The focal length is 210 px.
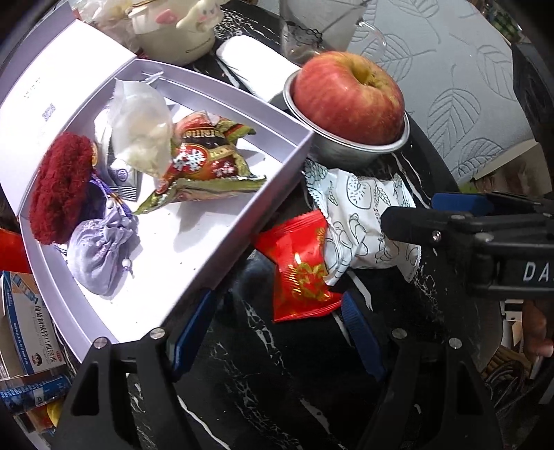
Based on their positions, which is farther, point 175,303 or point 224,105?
point 224,105

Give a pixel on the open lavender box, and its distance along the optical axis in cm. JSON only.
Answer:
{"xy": [242, 215], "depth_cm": 10.1}

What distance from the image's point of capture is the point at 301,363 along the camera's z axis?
14.1cm

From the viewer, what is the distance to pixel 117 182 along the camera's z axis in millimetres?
146

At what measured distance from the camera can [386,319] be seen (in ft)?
0.49

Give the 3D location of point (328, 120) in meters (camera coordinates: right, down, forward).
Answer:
(0.031, -0.067, 0.110)

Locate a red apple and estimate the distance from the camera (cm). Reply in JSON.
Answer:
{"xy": [346, 100], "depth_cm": 9.7}

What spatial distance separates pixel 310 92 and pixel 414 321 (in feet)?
0.65

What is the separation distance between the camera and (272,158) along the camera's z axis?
0.543ft

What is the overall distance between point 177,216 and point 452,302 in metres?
0.27

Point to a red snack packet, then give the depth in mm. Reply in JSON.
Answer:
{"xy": [301, 273], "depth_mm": 123}

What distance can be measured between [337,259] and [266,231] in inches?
2.03

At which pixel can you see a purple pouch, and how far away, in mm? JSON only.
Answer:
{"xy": [100, 256], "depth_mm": 119}

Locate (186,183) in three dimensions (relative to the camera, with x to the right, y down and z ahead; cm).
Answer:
(-5.1, -2.9, 11.3)

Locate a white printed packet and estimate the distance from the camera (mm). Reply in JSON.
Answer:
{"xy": [360, 221], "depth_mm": 118}

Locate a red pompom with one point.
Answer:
(58,193)

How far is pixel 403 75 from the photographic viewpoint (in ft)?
0.75

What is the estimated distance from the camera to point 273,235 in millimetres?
139

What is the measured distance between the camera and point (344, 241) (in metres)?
0.12

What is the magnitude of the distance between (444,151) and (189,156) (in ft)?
1.20

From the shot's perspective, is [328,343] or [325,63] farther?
[328,343]

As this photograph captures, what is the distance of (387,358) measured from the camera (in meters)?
0.06
